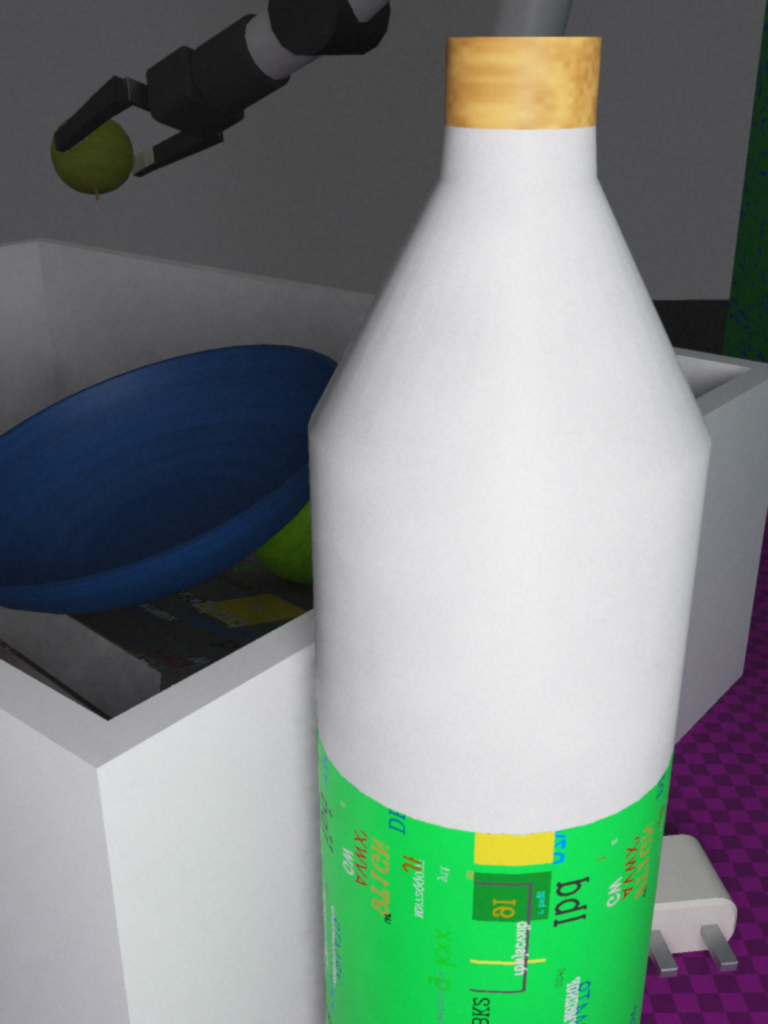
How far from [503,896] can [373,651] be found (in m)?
0.063

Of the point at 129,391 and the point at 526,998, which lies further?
the point at 129,391

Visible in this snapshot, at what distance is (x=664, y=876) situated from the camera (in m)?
0.407

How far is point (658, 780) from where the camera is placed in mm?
248

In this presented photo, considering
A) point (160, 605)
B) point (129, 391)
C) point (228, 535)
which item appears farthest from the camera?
point (129, 391)

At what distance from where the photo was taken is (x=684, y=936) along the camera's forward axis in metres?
0.400

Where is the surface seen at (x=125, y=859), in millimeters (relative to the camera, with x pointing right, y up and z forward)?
(-58, -79, 246)

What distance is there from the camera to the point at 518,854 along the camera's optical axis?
234mm

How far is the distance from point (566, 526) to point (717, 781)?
340mm

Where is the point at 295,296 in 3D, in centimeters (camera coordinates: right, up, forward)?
(-5.6, 13.7, 69.0)

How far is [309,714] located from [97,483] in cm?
25.6

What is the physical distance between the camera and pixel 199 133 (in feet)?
3.213

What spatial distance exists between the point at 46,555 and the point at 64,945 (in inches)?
8.83

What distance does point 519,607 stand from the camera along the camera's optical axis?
210 mm

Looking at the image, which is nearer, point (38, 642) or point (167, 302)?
point (38, 642)

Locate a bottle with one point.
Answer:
(502, 579)

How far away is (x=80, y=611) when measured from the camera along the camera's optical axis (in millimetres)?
393

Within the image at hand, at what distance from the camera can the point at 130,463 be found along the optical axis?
513 millimetres
